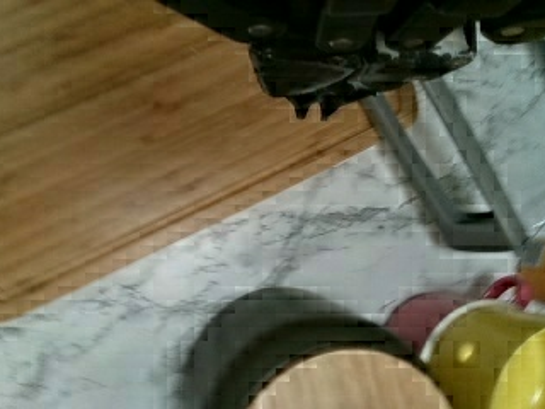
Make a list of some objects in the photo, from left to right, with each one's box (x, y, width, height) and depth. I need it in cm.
round wooden lid: [250, 349, 200, 60], 30.9 cm
gray metal frame: [363, 80, 165, 172], 40.0 cm
red mug: [385, 276, 148, 77], 43.2 cm

